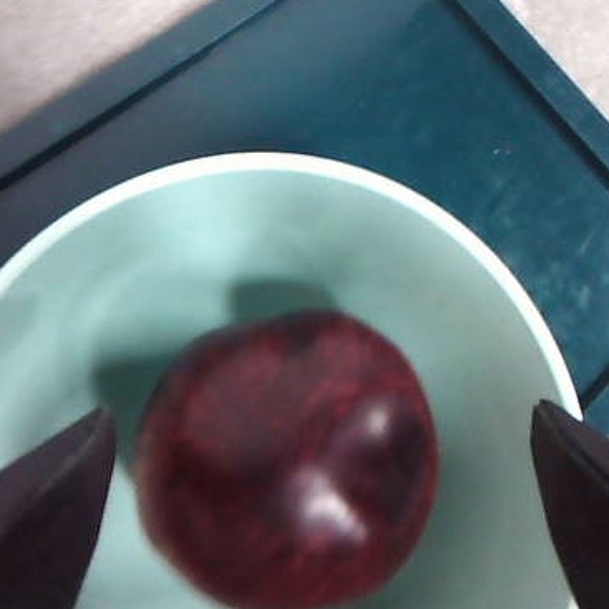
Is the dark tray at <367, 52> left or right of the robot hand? Right
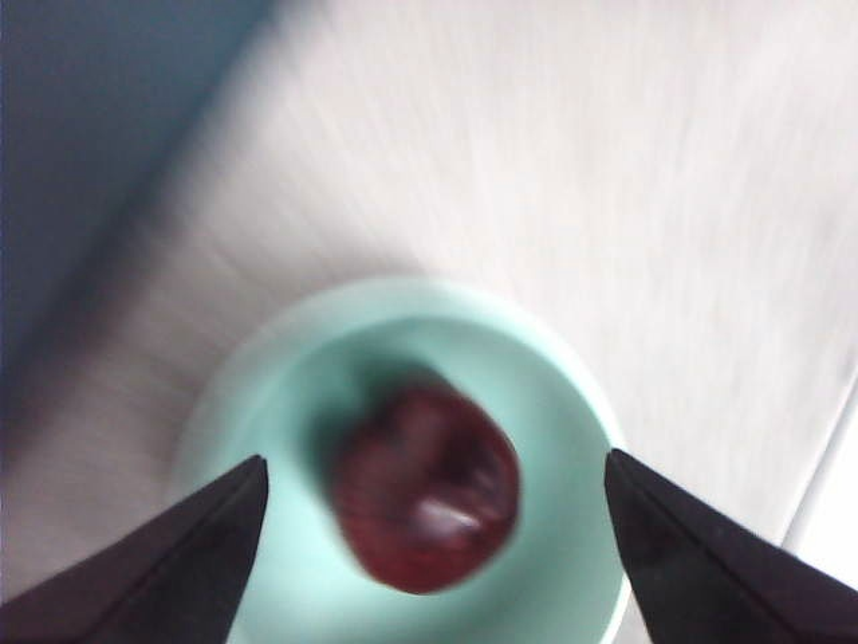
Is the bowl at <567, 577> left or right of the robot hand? Right
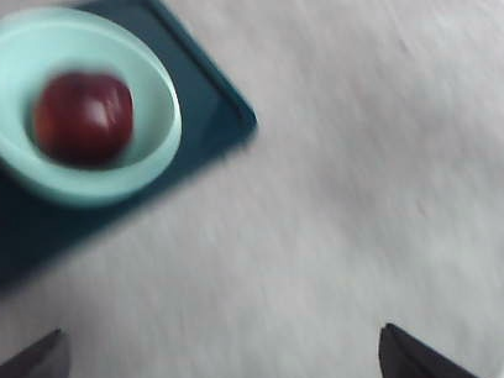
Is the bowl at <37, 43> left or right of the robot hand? Left
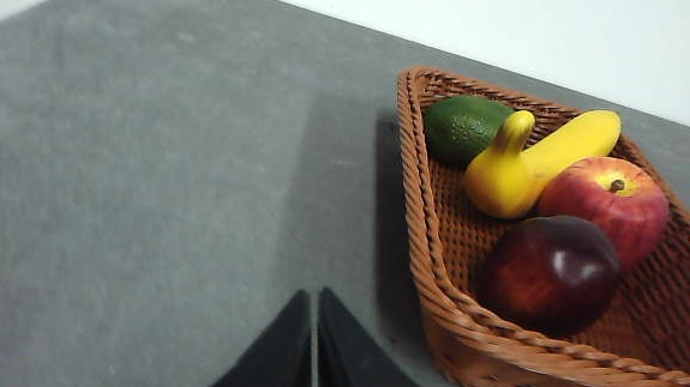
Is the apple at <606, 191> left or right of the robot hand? Right
